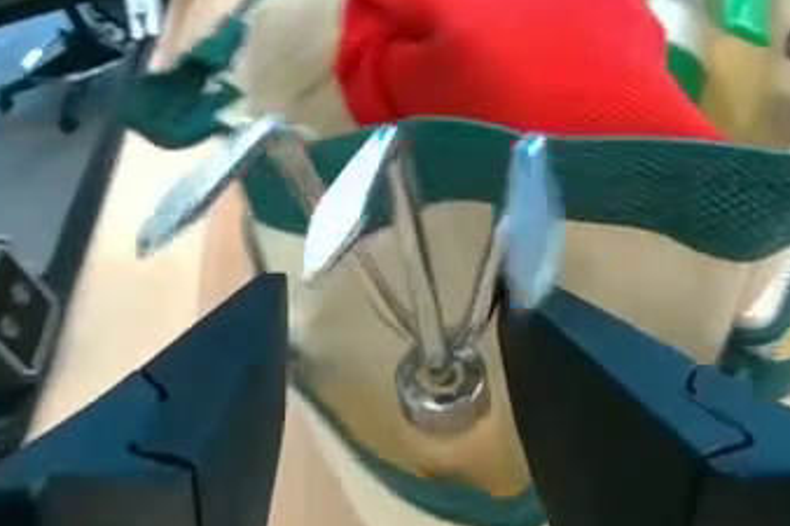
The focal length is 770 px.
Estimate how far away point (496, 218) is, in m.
0.116
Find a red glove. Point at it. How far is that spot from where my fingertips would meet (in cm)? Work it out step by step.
Where the fingertips would meet: pixel (411, 309), depth ≈ 10.9 cm
Red glove: pixel (499, 24), depth ≈ 12.9 cm
Ahead = object depth - fingertip depth = 12.9 - 10.9 = 2.0 cm
Right of the fingertips ≈ 1.7 cm
Down from the fingertips ≈ -4.5 cm
Total distance = sqrt(ahead^2 + right^2 + down^2) = sqrt(2.0^2 + 1.7^2 + (-4.5)^2) = 5.2 cm
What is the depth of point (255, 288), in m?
0.100
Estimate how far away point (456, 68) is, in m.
0.128
